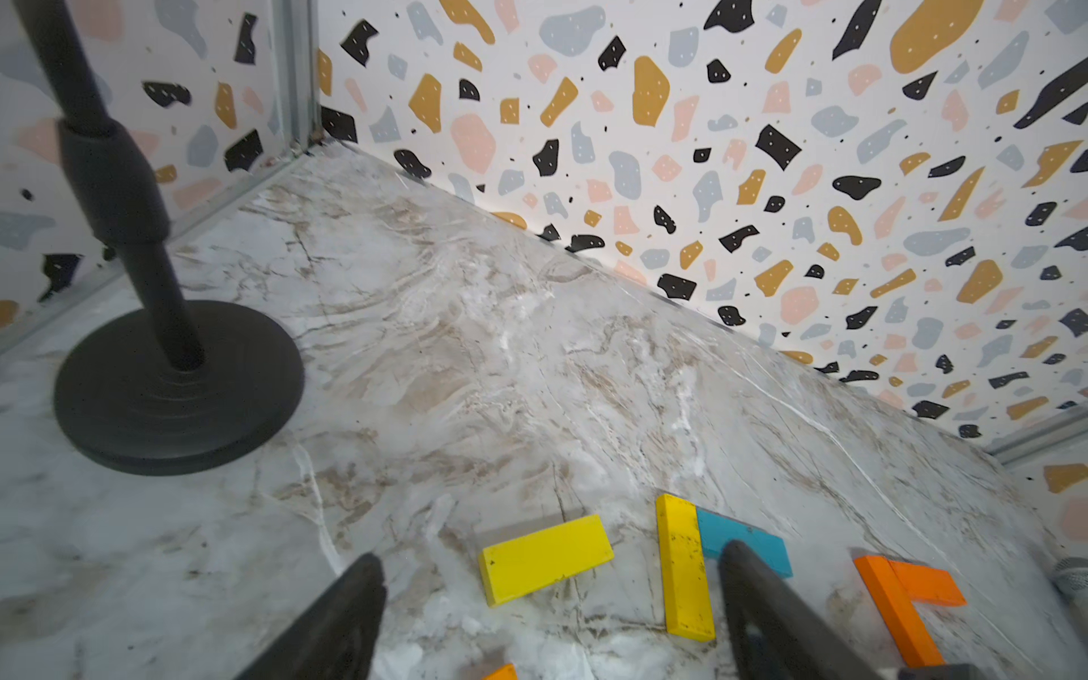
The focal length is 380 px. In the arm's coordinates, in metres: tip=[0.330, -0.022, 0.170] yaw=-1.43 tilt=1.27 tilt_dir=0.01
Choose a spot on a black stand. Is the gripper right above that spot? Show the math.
Black stand: at (176, 389)
Spot straight below the gripper: (421, 664)
Gap right in the image ≈ -0.164 m
Gap up in the image ≈ 0.109 m
Image right, in the arm's axes = (cos(yaw), sin(yaw)) = (cos(-1.43), sin(-1.43)) = (0.140, -0.990)
Image up, in the arm's axes = (-sin(yaw), cos(yaw)) = (0.990, 0.140)
Move = gap right · image right + gap up · image up = -0.164 · (0.140, -0.990) + 0.109 · (0.990, 0.140) = (0.085, 0.178) m
Goal = tip + move = (0.330, -0.022) + (0.085, 0.178) = (0.415, 0.156) m
Length of the move = √(0.085² + 0.178²) = 0.197 m
Lined up (within 0.02 m)? 0.197 ≥ 0.02, so no
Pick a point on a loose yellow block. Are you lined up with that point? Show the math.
Loose yellow block: at (544, 560)
Spot straight below the gripper: (421, 664)
Gap right in the image ≈ 0.066 m
Gap up in the image ≈ 0.051 m
Image right, in the arm's axes = (cos(yaw), sin(yaw)) = (cos(-1.43), sin(-1.43)) = (0.140, -0.990)
Image up, in the arm's axes = (-sin(yaw), cos(yaw)) = (0.990, 0.140)
Move = gap right · image right + gap up · image up = 0.066 · (0.140, -0.990) + 0.051 · (0.990, 0.140) = (0.060, -0.058) m
Goal = tip + move = (0.330, -0.022) + (0.060, -0.058) = (0.390, -0.080) m
Length of the move = √(0.060² + (-0.058)²) = 0.083 m
Lined up (within 0.02 m)? 0.083 ≥ 0.02, so no
